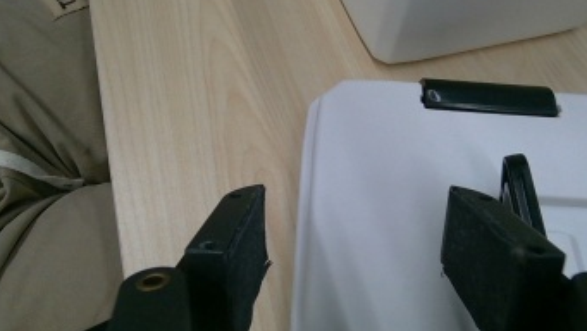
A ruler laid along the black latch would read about 2.6 inches.
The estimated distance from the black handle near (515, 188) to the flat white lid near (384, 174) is 2.2 inches.
